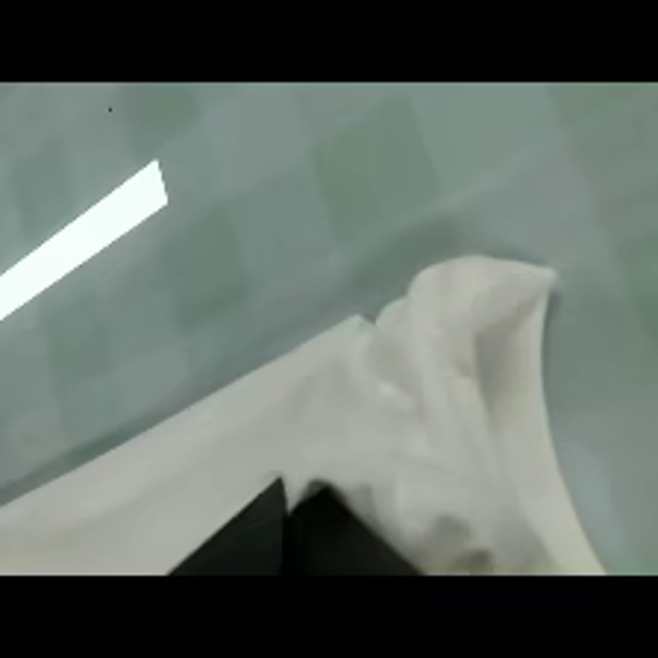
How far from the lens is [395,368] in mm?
205

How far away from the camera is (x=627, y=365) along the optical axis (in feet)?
0.60

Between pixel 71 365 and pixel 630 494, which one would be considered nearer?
pixel 630 494

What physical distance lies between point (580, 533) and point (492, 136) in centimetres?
11.9

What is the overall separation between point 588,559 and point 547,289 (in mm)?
75

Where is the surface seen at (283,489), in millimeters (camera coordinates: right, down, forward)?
(-1, 34, 186)

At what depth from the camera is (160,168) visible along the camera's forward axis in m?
0.28

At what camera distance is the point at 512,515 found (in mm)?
189

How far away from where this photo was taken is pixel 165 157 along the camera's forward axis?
0.28 metres

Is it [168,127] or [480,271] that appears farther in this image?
[168,127]

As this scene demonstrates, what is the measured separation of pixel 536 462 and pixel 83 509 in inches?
7.07

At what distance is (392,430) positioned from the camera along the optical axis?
0.20m

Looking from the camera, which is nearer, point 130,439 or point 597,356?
point 597,356

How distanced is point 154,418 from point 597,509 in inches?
6.50

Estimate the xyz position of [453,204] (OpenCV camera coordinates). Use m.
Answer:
(0.053, -0.051, 0.211)

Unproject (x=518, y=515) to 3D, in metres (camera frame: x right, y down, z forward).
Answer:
(0.065, 0.042, 0.188)

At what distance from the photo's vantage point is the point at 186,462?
0.25 meters

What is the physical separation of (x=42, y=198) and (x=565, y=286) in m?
0.24

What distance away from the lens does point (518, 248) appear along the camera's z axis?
0.654ft

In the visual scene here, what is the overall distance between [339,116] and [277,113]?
0.03 metres

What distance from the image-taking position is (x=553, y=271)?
0.19 metres
